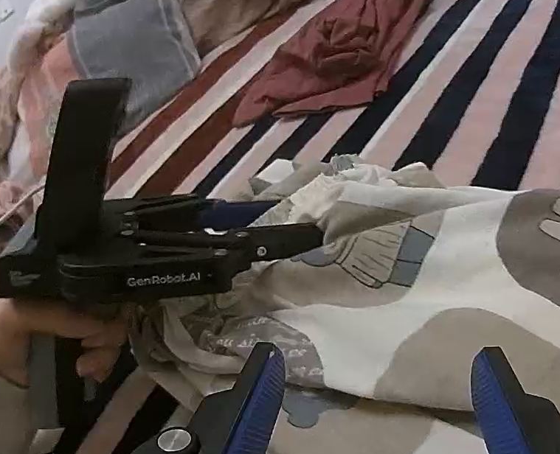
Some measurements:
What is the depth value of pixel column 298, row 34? Approx. 0.536 metres
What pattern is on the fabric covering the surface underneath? Stripes in navy, pink, white and rust
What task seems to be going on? Someone seems to be handling a piece of laundry with hand-held grippers, perhaps to fold or straighten it.
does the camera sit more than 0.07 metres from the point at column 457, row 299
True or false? True
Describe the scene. A hand holds a black gripper labelled GenRobot.AI, which is pinching a cream printed cloth item. The cloth lies on a striped fabric surface, with a dark red cloth and other fabrics further back. The tips of another gripper's two jaws show along the bottom edge.
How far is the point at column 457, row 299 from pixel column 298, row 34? Approx. 0.461 metres
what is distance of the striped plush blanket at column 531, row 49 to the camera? Approx. 0.350 metres
